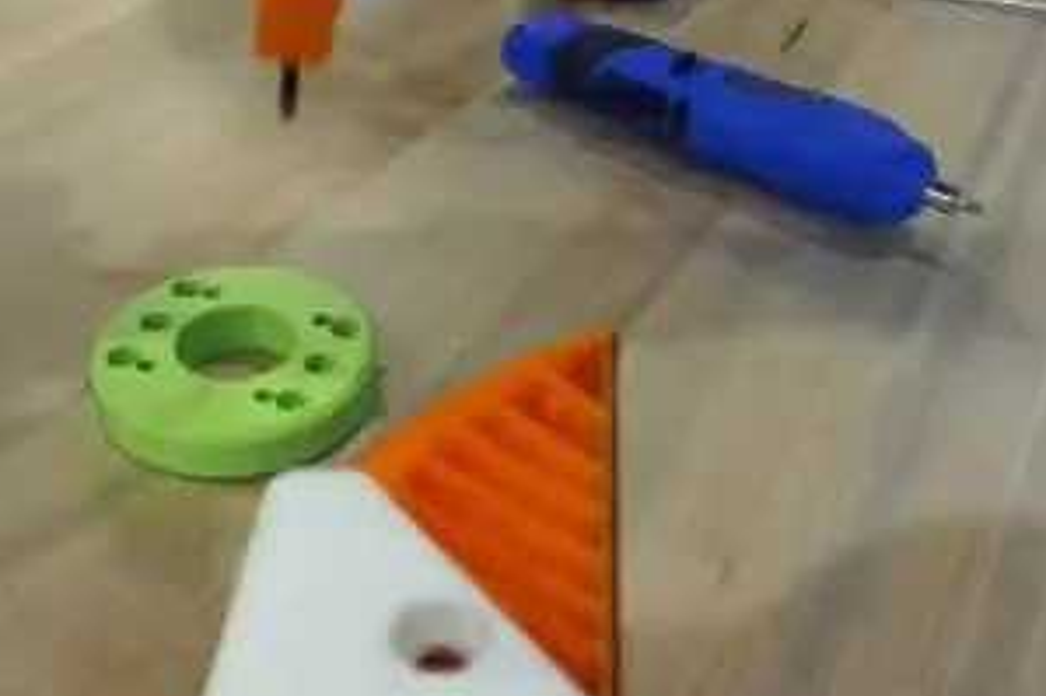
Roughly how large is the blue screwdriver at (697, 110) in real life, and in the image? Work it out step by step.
True size ≈ 22.2 cm
Opposite edges: (506, 47), (978, 204)
Size in pixels = √((978 - 506)² + (204 - 47)²) = 497 px
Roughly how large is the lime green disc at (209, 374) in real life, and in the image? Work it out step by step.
True size ≈ 8.5 cm
Opposite edges: (92, 382), (374, 364)
Size in pixels = √((374 - 92)² + (382 - 364)²) = 283 px
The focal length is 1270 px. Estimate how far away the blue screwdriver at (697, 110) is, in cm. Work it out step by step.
Distance = focal length × true size / size in pixels = 1270 × 22.2 / 497 = 56.7 cm
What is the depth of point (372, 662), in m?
0.129
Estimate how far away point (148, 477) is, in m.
0.386
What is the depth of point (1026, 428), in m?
0.442
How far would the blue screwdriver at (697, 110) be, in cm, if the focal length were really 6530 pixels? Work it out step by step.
Distance = focal length × true size / size in pixels = 6530 × 22.2 / 497 = 291.7 cm
